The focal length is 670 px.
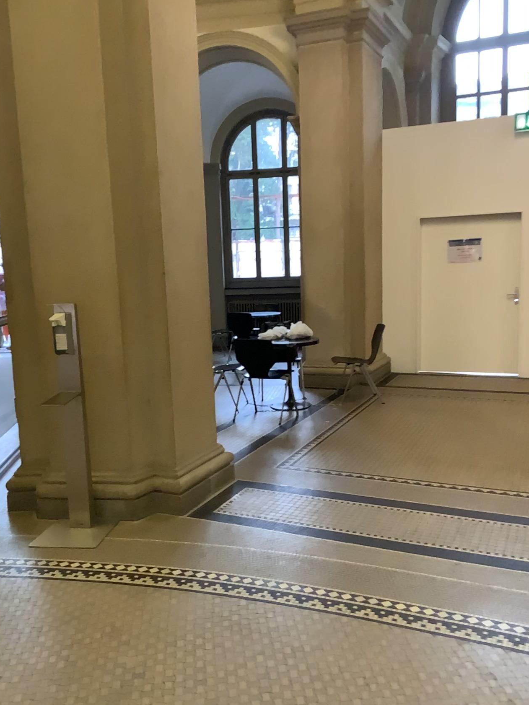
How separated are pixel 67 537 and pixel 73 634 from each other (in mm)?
1064

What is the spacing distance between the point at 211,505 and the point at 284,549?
0.81 meters

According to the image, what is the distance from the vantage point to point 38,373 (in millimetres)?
4217

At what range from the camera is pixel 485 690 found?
2374 millimetres

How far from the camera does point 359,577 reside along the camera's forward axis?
10.6ft

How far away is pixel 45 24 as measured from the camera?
3831mm

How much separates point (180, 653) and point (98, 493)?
1648 mm

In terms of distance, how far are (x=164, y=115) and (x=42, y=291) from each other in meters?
1.30

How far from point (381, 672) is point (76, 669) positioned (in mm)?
1170

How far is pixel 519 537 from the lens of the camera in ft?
11.9

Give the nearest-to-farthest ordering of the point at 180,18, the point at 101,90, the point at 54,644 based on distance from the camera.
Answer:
the point at 54,644 < the point at 101,90 < the point at 180,18

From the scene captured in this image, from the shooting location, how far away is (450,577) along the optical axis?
320cm

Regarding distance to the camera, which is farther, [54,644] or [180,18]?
[180,18]

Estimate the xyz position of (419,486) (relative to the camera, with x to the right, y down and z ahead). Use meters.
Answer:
(1.03, 0.89, 4.43)

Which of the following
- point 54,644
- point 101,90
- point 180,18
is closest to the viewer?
point 54,644

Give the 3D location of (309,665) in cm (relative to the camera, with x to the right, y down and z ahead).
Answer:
(17, 120, 254)

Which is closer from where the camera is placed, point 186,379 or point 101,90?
point 101,90

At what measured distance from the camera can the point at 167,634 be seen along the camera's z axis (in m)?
2.78

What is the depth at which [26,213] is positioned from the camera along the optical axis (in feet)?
13.2

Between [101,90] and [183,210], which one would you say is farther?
[183,210]

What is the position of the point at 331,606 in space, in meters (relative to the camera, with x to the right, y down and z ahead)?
(0.30, 1.13, 2.97)

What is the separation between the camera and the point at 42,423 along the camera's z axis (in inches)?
169

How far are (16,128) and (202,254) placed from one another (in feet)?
4.39
